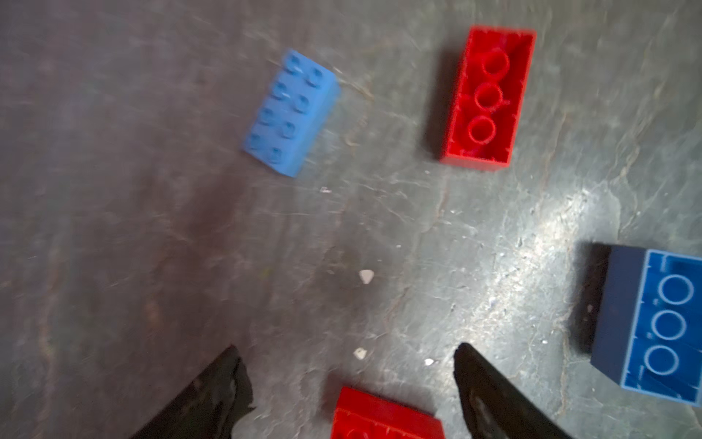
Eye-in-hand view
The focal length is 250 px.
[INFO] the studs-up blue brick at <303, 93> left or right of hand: left
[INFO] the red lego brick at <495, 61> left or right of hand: right
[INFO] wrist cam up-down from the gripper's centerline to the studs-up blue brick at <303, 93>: 8.3 cm up
